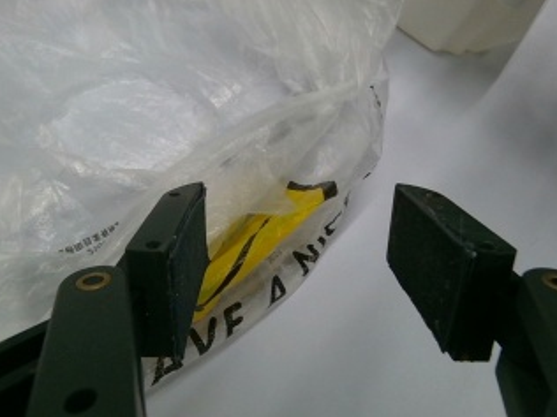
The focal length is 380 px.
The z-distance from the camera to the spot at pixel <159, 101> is 20.5 cm.
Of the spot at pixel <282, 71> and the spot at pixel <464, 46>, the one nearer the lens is the spot at pixel <282, 71>.
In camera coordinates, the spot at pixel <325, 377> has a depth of 16.3 cm.
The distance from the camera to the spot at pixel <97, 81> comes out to 20.1 cm.
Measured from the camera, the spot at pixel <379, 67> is 21.9 cm away.
